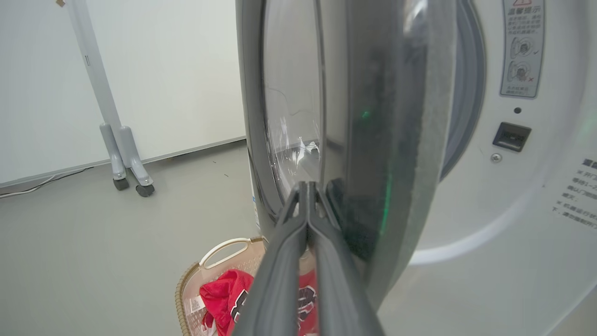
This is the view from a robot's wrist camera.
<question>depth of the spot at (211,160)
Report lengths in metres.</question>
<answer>roughly 1.175 metres</answer>
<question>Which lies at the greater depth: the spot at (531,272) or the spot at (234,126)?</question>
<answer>the spot at (234,126)</answer>
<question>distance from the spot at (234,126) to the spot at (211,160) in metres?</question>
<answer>roughly 0.210 metres</answer>
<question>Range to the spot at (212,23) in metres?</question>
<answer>roughly 0.916 metres</answer>
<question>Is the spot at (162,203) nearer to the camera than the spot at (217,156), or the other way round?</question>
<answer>the spot at (162,203)</answer>
